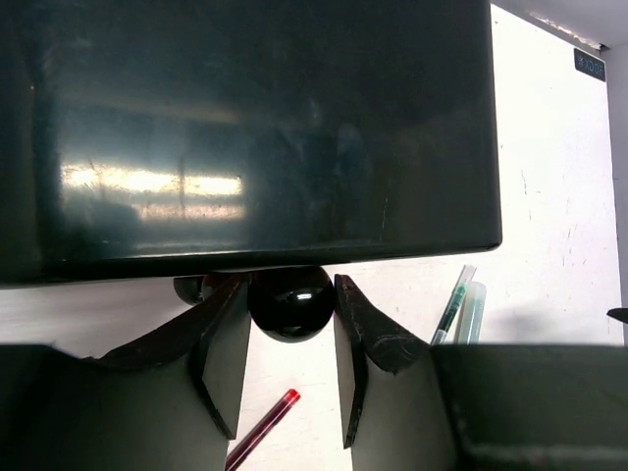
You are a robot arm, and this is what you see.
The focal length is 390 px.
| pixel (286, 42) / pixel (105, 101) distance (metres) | 0.05 |
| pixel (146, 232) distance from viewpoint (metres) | 0.08 |
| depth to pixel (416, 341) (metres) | 0.08 |
